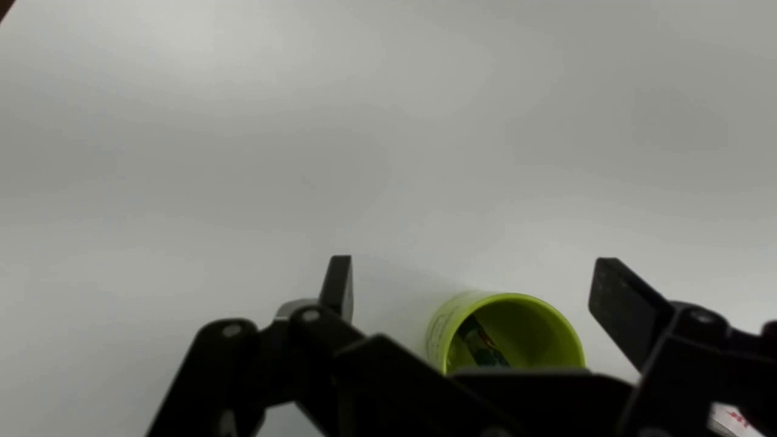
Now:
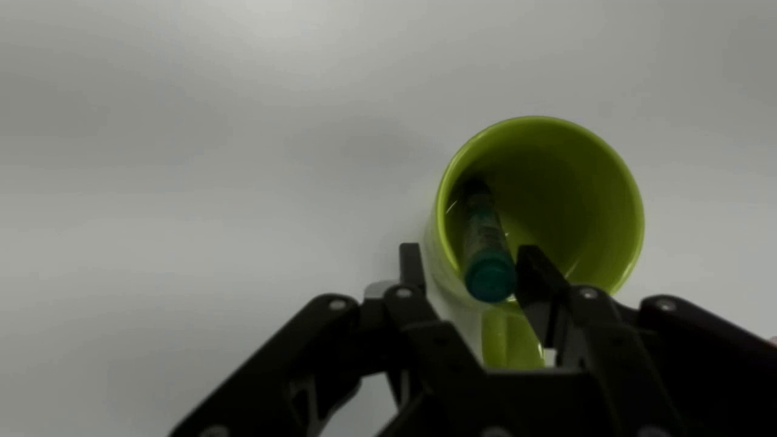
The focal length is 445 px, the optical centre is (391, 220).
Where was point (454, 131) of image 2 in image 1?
[433, 257]
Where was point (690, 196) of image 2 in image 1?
hidden
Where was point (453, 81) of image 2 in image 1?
[425, 215]
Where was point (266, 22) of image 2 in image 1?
[262, 187]
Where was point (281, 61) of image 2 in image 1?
[282, 220]
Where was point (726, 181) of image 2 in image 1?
[644, 262]
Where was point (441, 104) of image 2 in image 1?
[420, 236]
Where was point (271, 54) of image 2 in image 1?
[272, 216]
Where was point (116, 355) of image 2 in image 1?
out of view
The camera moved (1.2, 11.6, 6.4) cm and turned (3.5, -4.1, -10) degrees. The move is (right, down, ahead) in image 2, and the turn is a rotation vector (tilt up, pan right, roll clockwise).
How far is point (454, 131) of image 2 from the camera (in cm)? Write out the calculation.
In image 1: (433, 257)
Lens distortion: small
With the camera's turn undone = (433, 257) rotated by (-3.5, 4.1, 10) degrees = (456, 295)
Shift in y = 295 - 131 = 164 px
Pixels from centre = 295 - 220 = 75 px
Depth = (focal length * move down - pixels from centre * move ahead) / shift = (445 * 11.6 - 75 * 6.4) / 164 = (5162 - 480) / 164 = 4682 / 164 = 28.5 cm
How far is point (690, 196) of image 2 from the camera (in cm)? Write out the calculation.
In image 1: hidden, so can't triangulate
Estimated depth ~ 27.4 cm
